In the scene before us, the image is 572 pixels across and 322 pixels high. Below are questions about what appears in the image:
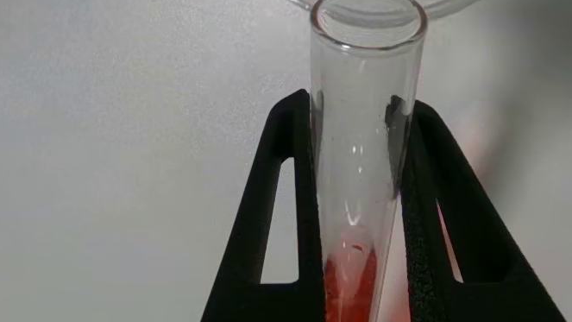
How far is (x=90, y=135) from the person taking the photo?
254 millimetres

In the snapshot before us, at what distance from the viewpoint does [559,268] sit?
19.9 cm

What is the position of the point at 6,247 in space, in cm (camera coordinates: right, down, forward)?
(-15.5, 4.8, 31.8)

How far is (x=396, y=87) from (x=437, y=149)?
18mm

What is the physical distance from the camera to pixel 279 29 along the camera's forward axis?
0.646 ft

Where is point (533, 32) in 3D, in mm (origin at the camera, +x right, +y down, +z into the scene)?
(76, -40, 166)

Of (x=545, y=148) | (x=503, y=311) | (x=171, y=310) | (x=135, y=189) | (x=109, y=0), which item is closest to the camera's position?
(x=503, y=311)

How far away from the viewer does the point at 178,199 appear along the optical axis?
0.25m

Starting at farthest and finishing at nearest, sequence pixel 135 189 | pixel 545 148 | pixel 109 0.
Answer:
pixel 135 189
pixel 109 0
pixel 545 148

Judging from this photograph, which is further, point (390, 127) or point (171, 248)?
point (171, 248)

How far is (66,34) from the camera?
0.764 feet

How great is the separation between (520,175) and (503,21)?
54 millimetres

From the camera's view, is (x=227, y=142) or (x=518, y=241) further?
(x=227, y=142)

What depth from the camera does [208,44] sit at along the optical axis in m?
0.21

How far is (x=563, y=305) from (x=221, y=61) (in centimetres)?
15.8

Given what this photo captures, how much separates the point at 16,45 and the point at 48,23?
2.3cm

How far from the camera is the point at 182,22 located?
21.0 cm

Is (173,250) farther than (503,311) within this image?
Yes

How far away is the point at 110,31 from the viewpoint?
0.736 feet

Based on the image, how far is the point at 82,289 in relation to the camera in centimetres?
31.0

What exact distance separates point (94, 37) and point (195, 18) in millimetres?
49

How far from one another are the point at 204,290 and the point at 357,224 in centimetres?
16.7

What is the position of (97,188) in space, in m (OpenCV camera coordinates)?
(-0.089, 0.013, 0.269)
